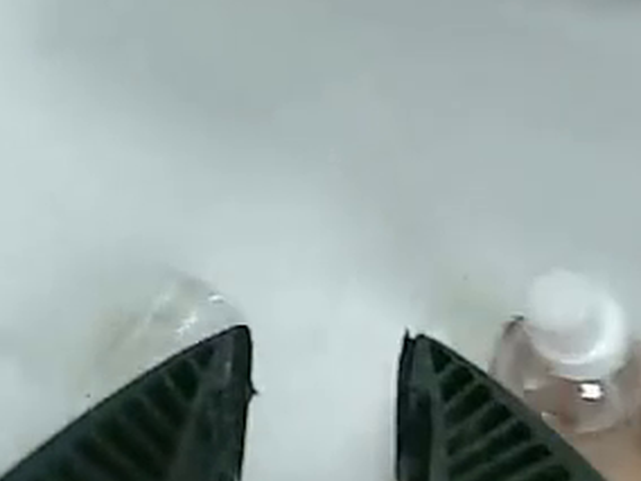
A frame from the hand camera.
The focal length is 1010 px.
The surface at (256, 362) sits 392 millimetres from the camera.
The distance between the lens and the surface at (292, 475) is 367 millimetres.
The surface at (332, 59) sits 443 millimetres from the camera.
